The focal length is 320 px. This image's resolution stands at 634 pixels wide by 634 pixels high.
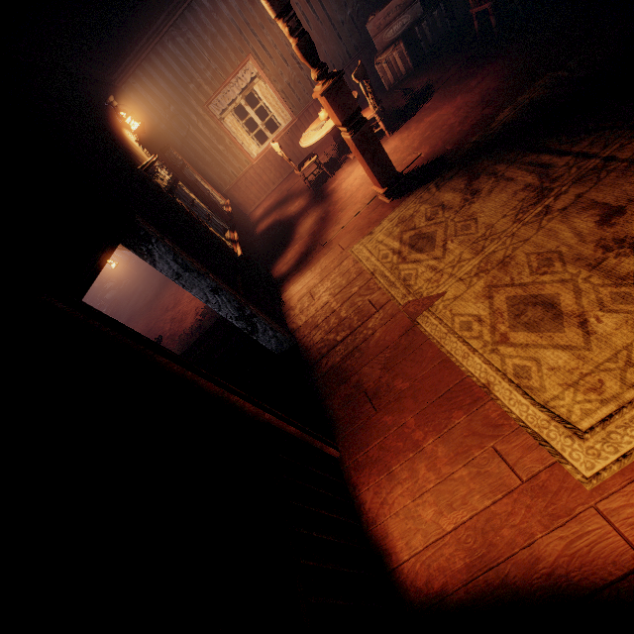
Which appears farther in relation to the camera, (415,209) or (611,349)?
(415,209)

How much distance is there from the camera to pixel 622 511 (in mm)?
1555

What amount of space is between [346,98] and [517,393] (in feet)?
11.9

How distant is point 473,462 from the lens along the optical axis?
2072mm

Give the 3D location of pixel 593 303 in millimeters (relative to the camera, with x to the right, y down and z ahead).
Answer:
(1859, -90, 2129)

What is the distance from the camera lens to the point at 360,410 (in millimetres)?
2855

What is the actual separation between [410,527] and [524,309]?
1.76 meters

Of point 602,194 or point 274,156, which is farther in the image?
point 274,156

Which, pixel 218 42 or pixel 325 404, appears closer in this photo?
pixel 325 404

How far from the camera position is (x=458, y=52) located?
611 centimetres

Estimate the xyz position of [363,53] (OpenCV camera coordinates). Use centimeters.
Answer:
(113, -642, 774)

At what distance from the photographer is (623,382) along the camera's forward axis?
71.1 inches

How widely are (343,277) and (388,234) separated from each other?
803 millimetres

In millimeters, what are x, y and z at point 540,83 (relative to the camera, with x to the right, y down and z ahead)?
(2727, -2847, 3869)

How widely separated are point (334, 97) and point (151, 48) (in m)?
5.60

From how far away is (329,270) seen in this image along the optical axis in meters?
4.54

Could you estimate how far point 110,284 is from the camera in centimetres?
2242

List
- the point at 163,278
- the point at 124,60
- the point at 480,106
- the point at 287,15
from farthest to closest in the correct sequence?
the point at 163,278 → the point at 124,60 → the point at 480,106 → the point at 287,15

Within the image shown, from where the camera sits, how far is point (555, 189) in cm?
283

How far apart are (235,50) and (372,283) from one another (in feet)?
22.8

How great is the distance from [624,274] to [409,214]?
92.3 inches

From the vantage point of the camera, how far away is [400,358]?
2900 mm

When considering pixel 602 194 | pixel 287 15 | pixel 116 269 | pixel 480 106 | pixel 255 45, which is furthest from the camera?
pixel 116 269
